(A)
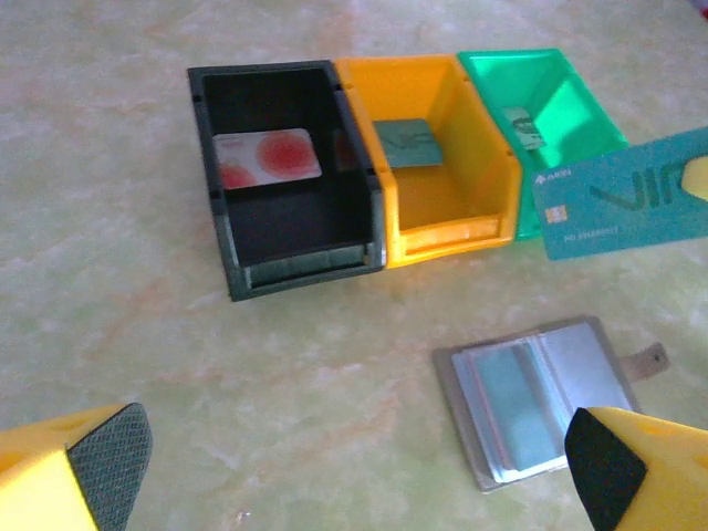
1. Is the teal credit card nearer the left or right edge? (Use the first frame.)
Right.
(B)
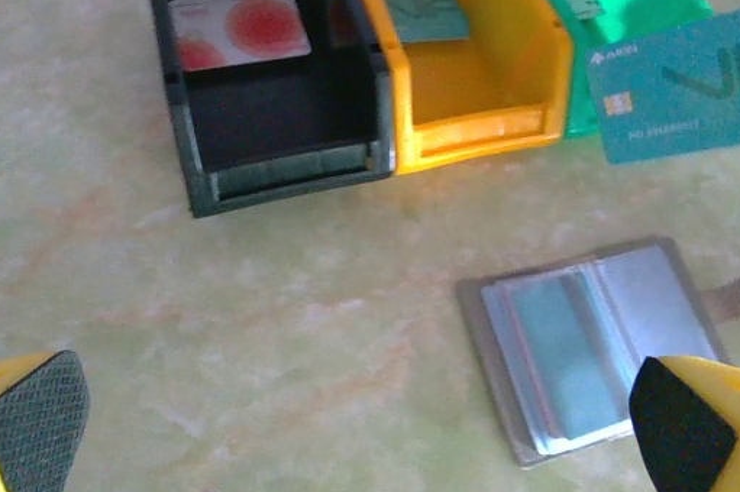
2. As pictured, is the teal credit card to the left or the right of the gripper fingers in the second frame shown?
Right.
